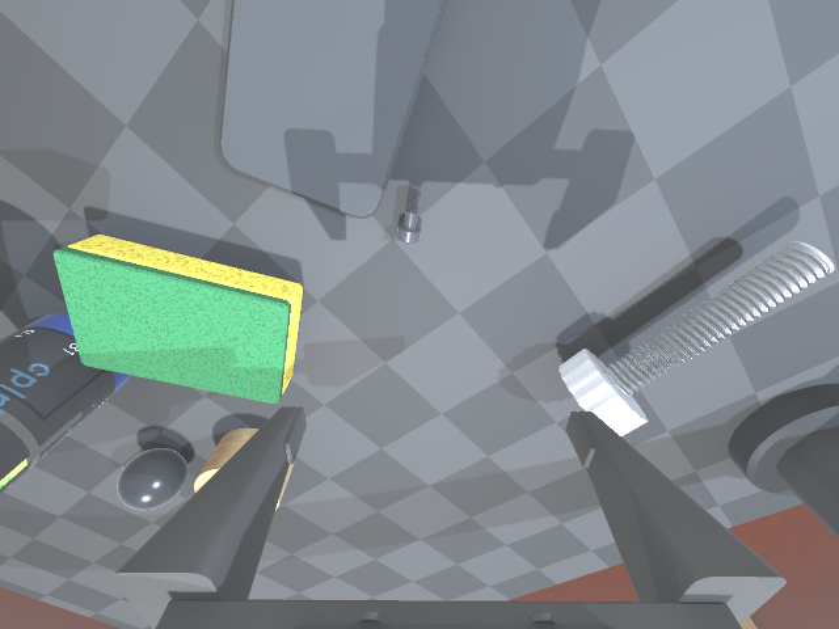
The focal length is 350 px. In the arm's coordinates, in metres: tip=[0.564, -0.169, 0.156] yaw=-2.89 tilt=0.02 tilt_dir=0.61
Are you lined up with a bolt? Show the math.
Bolt: pixel (410, 214)
Where the gripper would land: (433, 309)
Error right in the image ≈ -0.013 m
Error up in the image ≈ 0.055 m
Image right, in the arm's axes = (cos(yaw), sin(yaw)) = (cos(-2.89), sin(-2.89)) = (-0.969, -0.249)
Image up, in the arm's axes = (-sin(yaw), cos(yaw)) = (0.249, -0.969)
Move = error right · image right + error up · image up = -0.013 · (-0.969, -0.249) + 0.055 · (0.249, -0.969) = (0.026, -0.050) m
Target = tip + move = (0.564, -0.169) + (0.026, -0.050) = (0.590, -0.219) m
Length of the move = √(0.026² + (-0.050)²) = 0.056 m
Lined up (within 0.02 m)? 0.056 ≥ 0.02, so no
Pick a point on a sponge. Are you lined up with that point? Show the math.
Sponge: pixel (180, 317)
Where the gripper would land: (433, 309)
Error right in the image ≈ -0.126 m
Error up in the image ≈ 0.005 m, ignoring height (the point only appears below the landing spot because of the viewpoint)
Image right, in the arm's axes = (cos(yaw), sin(yaw)) = (cos(-2.89), sin(-2.89)) = (-0.969, -0.249)
Image up, in the arm's axes = (-sin(yaw), cos(yaw)) = (0.249, -0.969)
Move = error right · image right + error up · image up = -0.126 · (-0.969, -0.249) + 0.005 · (0.249, -0.969) = (0.123, 0.027) m
Target = tip + move = (0.564, -0.169) + (0.123, 0.027) = (0.687, -0.142) m
Length of the move = √(0.123² + 0.027²) = 0.126 m
Lined up (within 0.02 m)? 0.126 ≥ 0.02, so no
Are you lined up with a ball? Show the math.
Ball: pixel (152, 478)
Where the gripper would land: (433, 309)
Error right in the image ≈ -0.181 m
Error up in the image ≈ -0.119 m
Image right, in the arm's axes = (cos(yaw), sin(yaw)) = (cos(-2.89), sin(-2.89)) = (-0.969, -0.249)
Image up, in the arm's axes = (-sin(yaw), cos(yaw)) = (0.249, -0.969)
Move = error right · image right + error up · image up = -0.181 · (-0.969, -0.249) + (-0.119) · (0.249, -0.969) = (0.146, 0.160) m
Target = tip + move = (0.564, -0.169) + (0.146, 0.160) = (0.710, -0.009) m
Length of the move = √(0.146² + 0.160²) = 0.217 m
Lined up (within 0.02 m)? 0.217 ≥ 0.02, so no
